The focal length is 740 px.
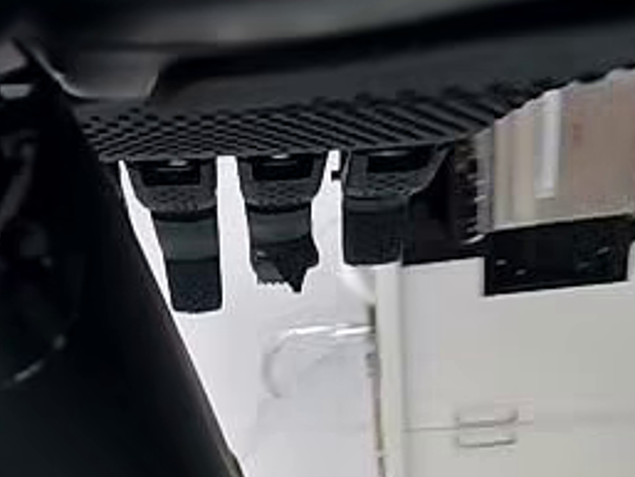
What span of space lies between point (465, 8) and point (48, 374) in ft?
0.13

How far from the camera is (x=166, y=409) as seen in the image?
0.06 meters

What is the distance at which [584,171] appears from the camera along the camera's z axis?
4.025 ft

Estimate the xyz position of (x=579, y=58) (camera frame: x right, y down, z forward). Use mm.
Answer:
(17, -11, 55)

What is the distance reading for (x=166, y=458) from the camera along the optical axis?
0.06 meters

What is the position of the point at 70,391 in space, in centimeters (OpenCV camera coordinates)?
(-2.0, 1.2, 5.7)

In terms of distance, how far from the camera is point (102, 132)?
0.222 feet

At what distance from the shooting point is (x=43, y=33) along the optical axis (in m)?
0.05

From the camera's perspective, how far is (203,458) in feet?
0.22

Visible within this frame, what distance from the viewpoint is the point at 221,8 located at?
4.8 centimetres

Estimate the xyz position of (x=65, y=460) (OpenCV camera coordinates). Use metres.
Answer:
(-0.021, 0.018, 0.058)

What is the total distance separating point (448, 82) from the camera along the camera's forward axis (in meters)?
0.06

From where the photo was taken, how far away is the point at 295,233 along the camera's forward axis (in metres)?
0.18
